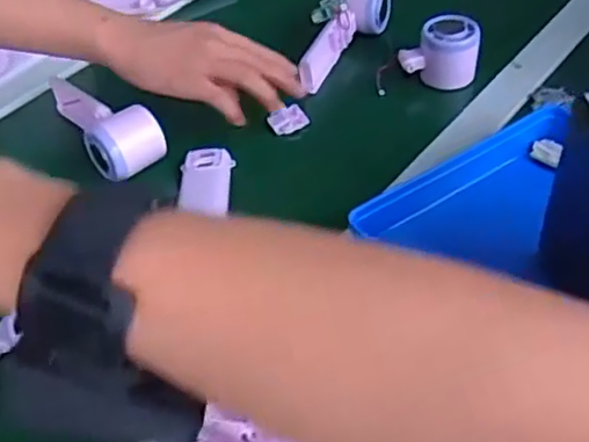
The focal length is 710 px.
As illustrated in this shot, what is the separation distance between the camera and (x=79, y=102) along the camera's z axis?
0.684m

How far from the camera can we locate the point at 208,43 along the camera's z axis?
0.651m

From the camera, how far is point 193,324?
0.672 feet

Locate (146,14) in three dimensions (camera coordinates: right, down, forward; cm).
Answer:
(-18.1, -25.2, 86.4)

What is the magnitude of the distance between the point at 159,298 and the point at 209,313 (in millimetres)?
15

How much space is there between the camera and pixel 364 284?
20.0 centimetres

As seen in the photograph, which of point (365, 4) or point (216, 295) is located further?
point (365, 4)

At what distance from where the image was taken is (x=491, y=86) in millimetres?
720

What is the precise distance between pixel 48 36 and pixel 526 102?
0.456 m

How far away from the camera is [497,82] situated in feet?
2.367

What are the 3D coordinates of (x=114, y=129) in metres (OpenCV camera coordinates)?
(-0.160, -0.081, 0.629)

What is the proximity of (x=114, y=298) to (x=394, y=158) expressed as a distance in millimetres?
572

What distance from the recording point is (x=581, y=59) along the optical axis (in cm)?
73.5

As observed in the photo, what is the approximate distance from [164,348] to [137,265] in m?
0.026

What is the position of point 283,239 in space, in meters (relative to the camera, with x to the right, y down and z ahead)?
(-0.003, 0.005, 0.206)

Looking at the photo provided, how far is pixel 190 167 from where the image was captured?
645mm

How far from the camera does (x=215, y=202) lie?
61.0 centimetres

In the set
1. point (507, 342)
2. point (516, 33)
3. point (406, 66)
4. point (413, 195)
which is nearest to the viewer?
point (507, 342)

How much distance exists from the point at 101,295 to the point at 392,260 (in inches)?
3.25

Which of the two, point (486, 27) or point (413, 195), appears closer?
point (413, 195)

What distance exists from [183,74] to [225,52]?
0.148 feet

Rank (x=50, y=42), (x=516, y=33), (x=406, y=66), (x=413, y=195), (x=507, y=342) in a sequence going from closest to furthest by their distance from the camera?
1. (x=507, y=342)
2. (x=413, y=195)
3. (x=50, y=42)
4. (x=406, y=66)
5. (x=516, y=33)

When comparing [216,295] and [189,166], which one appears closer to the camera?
[216,295]
